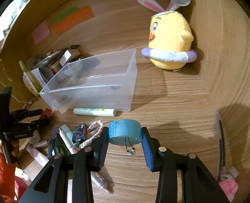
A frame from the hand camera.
1. The blue tape roll @ (125, 132) is how far from the camera in cm?
About 9.6 cm
2. How far off is the yellow plush chick @ (170, 45) from whoever took this picture in cm?
About 19.1 cm
3. Work out how far the small Max box @ (79, 133) is from the camera's viewpoint. In cm, please.
About 16.5 cm
4. Which is at less depth: the pale green tube @ (94, 112) or the spot at pixel (118, 190)?
The spot at pixel (118, 190)
5. Where along the depth axis is the spot at pixel (115, 140), counting from the camera in cm?
About 10.3 cm
